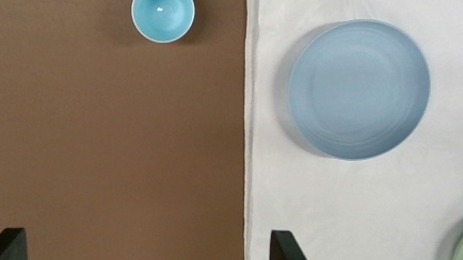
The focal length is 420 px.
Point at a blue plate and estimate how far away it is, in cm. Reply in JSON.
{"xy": [360, 87], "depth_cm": 58.8}
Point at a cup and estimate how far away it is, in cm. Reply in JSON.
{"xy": [161, 11], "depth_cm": 57.7}
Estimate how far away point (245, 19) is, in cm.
58.3
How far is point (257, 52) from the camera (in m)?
0.589
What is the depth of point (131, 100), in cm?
60.7
